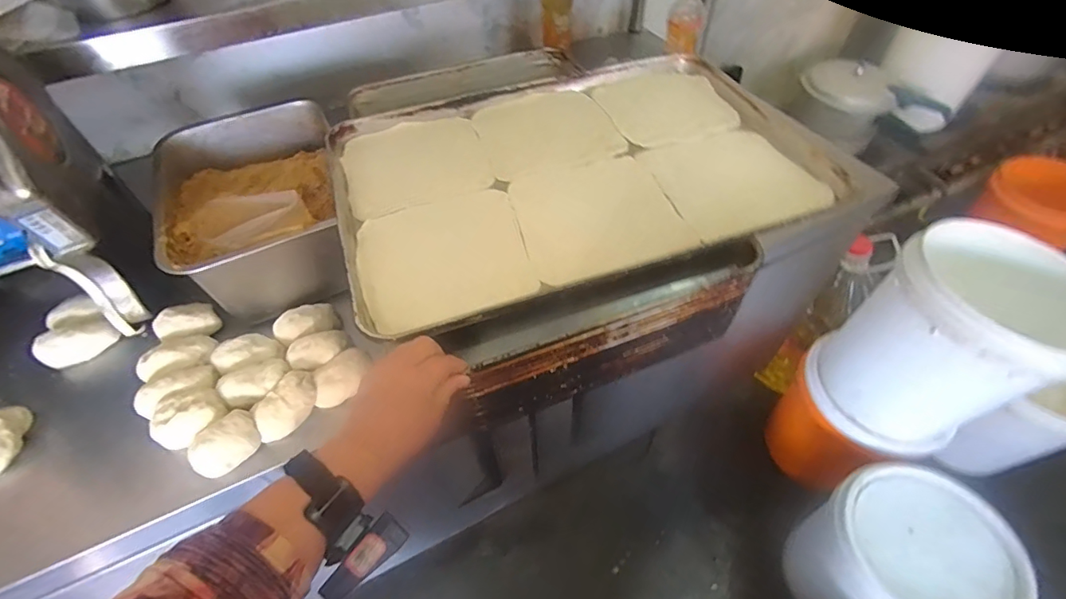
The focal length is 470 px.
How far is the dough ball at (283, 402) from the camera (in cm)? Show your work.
Edges: (258, 431), (312, 377)
Actual size ~ 9.5 cm
Size in the image = sqrt((312 - 258)**2 + (431 - 377)**2) = 76 px
Distance = focal length * actual size / size in the image = 470 * 9.5 / 76 = 58.8 cm
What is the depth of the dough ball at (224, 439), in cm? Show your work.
Edges: (189, 465), (255, 422)
Actual size ~ 9.3 cm
Size in the image = sqrt((255 - 189)**2 + (465 - 422)**2) = 79 px
Distance = focal length * actual size / size in the image = 470 * 9.3 / 79 = 55.3 cm
